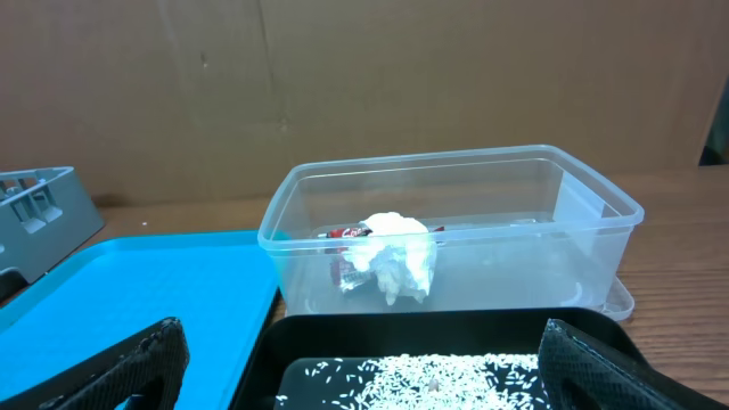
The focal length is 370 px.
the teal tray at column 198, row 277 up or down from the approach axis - down
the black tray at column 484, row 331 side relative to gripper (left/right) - right
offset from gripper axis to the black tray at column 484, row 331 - 98 mm right, 146 mm down
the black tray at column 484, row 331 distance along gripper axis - 156 mm
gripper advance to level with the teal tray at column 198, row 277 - 293 mm
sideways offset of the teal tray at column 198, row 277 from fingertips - 197 mm left
